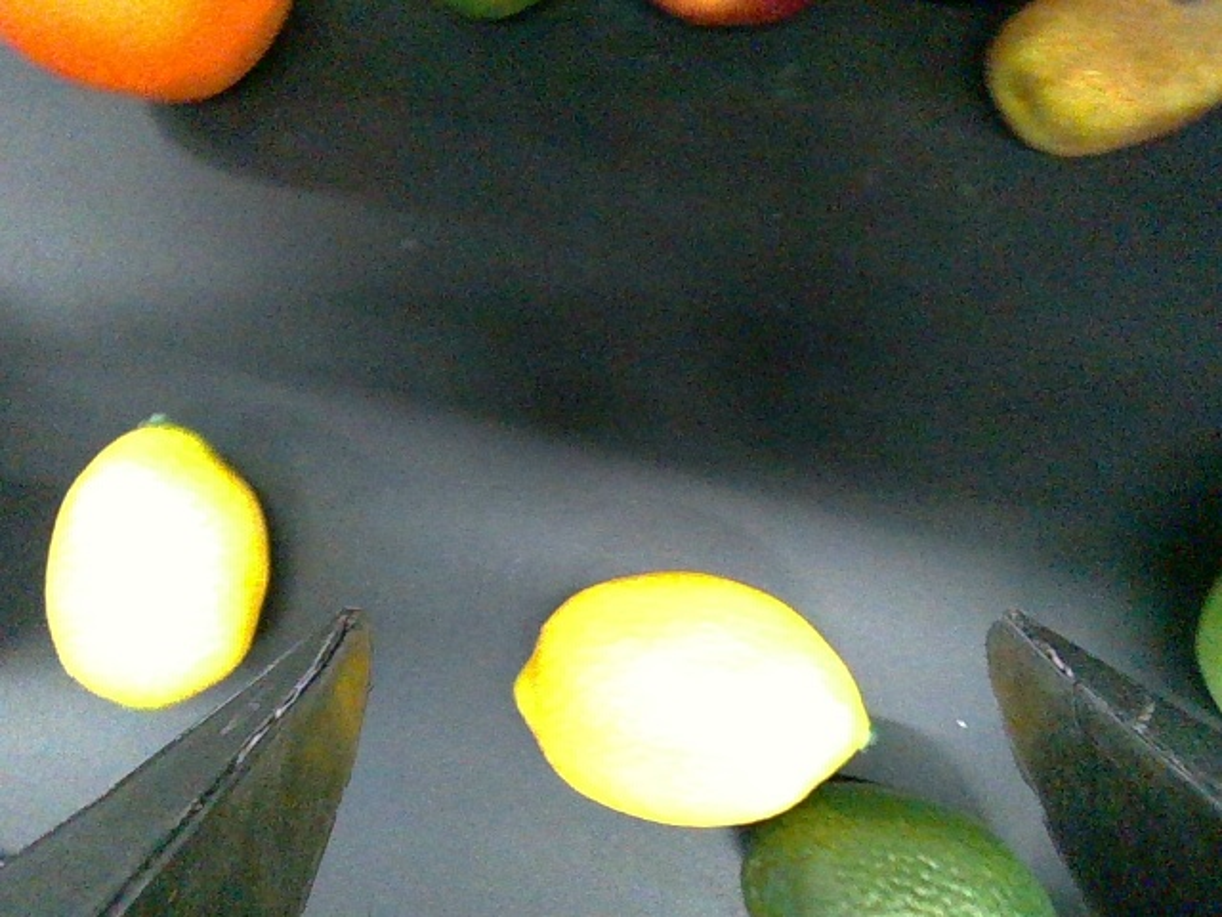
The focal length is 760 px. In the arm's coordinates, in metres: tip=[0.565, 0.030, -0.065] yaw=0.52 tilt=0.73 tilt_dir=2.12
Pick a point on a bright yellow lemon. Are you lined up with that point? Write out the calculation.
Bright yellow lemon: pixel (688, 698)
Spot straight below the gripper: (646, 632)
Offset right in the image ≈ 0.009 m
Offset up in the image ≈ -0.016 m
Image right, in the arm's axes = (cos(yaw), sin(yaw)) = (cos(0.52), sin(0.52)) = (0.868, 0.497)
Image up, in the arm's axes = (-sin(yaw), cos(yaw)) = (-0.497, 0.868)
Move = offset right × image right + offset up × image up = 0.009 × (0.868, 0.497) + (-0.016) × (-0.497, 0.868) = (0.016, -0.009) m
New position = tip + move = (0.565, 0.030) + (0.016, -0.009) = (0.581, 0.021) m
Length of the move = √(0.016² + (-0.009)²) = 0.018 m
Lined up (within 0.02 m)? 0.018 < 0.02, so yes
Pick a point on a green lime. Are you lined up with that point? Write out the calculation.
Green lime: pixel (888, 862)
Spot straight below the gripper: (646, 632)
Offset right in the image ≈ 0.062 m
Offset up in the image ≈ -0.056 m
Image right, in the arm's axes = (cos(yaw), sin(yaw)) = (cos(0.52), sin(0.52)) = (0.868, 0.497)
Image up, in the arm's axes = (-sin(yaw), cos(yaw)) = (-0.497, 0.868)
Move = offset right × image right + offset up × image up = 0.062 × (0.868, 0.497) + (-0.056) × (-0.497, 0.868) = (0.082, -0.018) m
New position = tip + move = (0.565, 0.030) + (0.082, -0.018) = (0.647, 0.012) m
Length of the move = √(0.082² + (-0.018)²) = 0.084 m
Lined up (within 0.02 m)? 0.084 ≥ 0.02, so no
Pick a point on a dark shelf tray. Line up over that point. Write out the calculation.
Dark shelf tray: pixel (631, 365)
Spot straight below the gripper: (646, 632)
Offset right in the image ≈ -0.005 m
Offset up in the image ≈ 0.084 m
Image right, in the arm's axes = (cos(yaw), sin(yaw)) = (cos(0.52), sin(0.52)) = (0.868, 0.497)
Image up, in the arm's axes = (-sin(yaw), cos(yaw)) = (-0.497, 0.868)
Move = offset right × image right + offset up × image up = -0.005 × (0.868, 0.497) + 0.084 × (-0.497, 0.868) = (-0.046, 0.070) m
New position = tip + move = (0.565, 0.030) + (-0.046, 0.070) = (0.519, 0.100) m
Length of the move = √((-0.046)² + 0.070²) = 0.084 m
Lined up already (within 0.02 m)? 0.084 ≥ 0.02, so no
